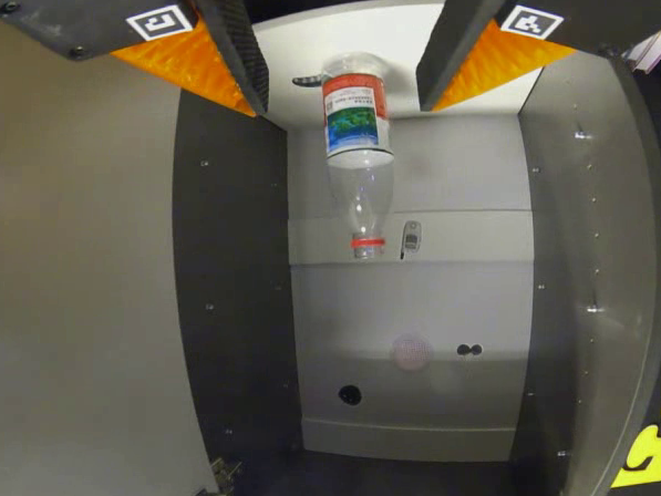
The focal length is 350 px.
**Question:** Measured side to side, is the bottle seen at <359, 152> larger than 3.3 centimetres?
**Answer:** yes

